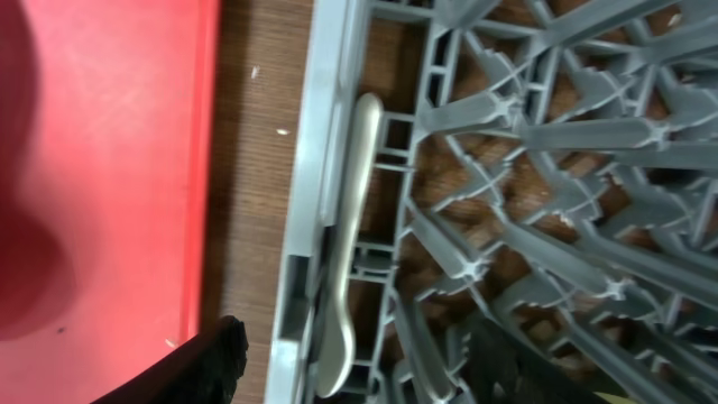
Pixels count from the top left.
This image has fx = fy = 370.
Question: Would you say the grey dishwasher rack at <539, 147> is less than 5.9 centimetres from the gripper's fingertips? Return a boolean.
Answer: False

